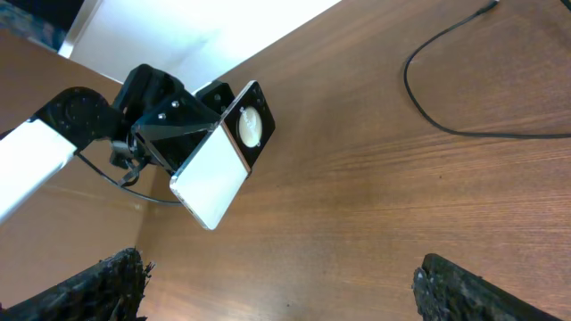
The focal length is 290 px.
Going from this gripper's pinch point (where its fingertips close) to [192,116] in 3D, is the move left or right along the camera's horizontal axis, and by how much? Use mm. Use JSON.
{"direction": "left", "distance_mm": 92}

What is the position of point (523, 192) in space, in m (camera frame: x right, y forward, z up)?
(0.266, 0.317, -0.036)

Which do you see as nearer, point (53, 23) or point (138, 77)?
point (138, 77)

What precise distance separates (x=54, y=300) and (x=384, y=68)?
53.4 centimetres

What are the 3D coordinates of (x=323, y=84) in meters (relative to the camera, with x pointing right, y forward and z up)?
(0.084, 0.598, 0.156)

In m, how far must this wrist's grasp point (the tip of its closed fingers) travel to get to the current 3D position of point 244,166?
0.223

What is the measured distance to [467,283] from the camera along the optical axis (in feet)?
0.236

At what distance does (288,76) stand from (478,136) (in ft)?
1.436

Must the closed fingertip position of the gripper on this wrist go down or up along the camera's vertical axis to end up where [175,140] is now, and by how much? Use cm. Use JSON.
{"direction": "up", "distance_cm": 5.5}

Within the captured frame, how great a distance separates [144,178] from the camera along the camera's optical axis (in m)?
1.015

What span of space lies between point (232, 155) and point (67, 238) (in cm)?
81.8

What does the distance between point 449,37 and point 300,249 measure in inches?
16.23

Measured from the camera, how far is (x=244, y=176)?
0.313m

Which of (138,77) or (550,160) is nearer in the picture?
(550,160)

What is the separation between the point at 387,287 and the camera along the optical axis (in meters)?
0.379

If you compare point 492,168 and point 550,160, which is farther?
point 492,168

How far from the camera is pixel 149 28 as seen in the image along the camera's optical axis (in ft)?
2.556

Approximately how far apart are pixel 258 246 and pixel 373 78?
0.382 metres

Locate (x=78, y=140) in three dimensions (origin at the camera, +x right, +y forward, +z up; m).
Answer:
(-0.229, 0.322, 0.022)

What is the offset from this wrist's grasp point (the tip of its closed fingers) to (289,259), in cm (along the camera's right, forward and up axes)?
(1.2, 40.7, -13.9)

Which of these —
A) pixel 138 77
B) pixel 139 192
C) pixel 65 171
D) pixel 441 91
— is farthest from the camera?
pixel 139 192

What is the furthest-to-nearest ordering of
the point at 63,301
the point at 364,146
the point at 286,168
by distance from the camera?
the point at 286,168 → the point at 364,146 → the point at 63,301

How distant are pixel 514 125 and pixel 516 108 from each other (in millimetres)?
23

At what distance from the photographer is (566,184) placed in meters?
0.296

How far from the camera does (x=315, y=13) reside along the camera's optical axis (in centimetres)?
69.7

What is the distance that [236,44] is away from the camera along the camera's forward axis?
31.98 inches

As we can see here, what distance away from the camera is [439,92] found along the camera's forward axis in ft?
1.386
